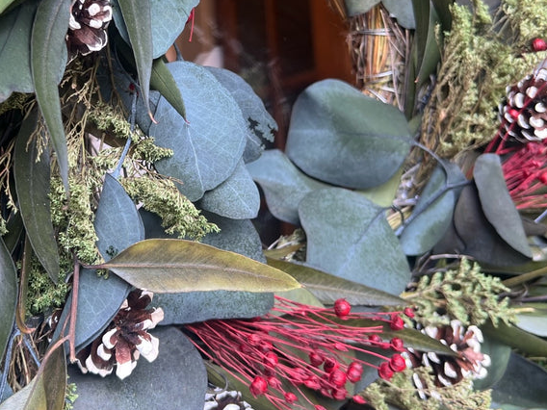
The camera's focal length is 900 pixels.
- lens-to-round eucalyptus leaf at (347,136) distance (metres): 0.411
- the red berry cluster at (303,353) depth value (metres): 0.374
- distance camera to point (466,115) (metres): 0.407
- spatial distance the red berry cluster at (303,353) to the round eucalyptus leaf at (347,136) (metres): 0.100
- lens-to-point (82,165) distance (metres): 0.331
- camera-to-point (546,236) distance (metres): 0.422
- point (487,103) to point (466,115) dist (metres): 0.011
